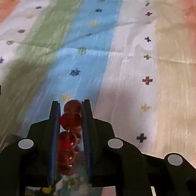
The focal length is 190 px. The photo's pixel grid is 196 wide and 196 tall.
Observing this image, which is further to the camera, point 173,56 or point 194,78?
point 173,56

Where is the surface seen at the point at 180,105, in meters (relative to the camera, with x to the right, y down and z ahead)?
(0.148, 0.019, 0.326)

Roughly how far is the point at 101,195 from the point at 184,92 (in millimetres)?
230

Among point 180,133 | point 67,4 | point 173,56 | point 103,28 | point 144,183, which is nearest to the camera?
point 144,183

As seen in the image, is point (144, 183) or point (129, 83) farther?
point (129, 83)

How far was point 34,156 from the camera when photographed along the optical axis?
78 mm

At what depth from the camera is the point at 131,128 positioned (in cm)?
30.9

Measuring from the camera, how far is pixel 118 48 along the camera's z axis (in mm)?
408

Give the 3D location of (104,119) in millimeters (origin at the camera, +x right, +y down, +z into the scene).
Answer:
(12, 36, 321)

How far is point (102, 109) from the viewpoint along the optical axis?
0.332m

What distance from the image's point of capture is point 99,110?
33.1 cm

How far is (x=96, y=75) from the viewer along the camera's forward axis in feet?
1.222

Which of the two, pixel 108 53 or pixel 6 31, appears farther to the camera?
pixel 6 31

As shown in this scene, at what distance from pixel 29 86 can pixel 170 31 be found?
1.161 ft

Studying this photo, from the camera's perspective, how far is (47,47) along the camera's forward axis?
42.2cm

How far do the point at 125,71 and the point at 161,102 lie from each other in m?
0.094

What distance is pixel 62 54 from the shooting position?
0.409 m

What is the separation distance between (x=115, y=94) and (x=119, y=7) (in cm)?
29.3

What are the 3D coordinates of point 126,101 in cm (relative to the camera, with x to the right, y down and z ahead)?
(4.9, 0.8, 33.7)

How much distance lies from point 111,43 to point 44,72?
161mm

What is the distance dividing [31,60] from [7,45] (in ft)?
0.313

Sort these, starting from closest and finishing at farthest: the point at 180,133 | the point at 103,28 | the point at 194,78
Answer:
1. the point at 180,133
2. the point at 194,78
3. the point at 103,28

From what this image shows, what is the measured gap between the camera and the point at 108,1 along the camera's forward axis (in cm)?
52.2
